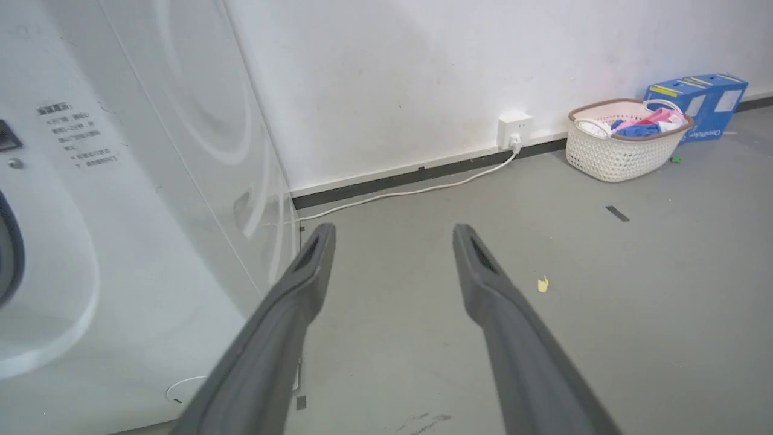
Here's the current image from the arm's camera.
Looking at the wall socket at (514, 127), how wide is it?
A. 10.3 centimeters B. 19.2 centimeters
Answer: A
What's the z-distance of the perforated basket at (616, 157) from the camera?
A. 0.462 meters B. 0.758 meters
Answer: B
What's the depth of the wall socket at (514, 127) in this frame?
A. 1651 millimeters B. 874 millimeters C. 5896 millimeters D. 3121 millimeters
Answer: B
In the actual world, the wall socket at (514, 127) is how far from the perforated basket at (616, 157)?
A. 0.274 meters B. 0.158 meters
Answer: A
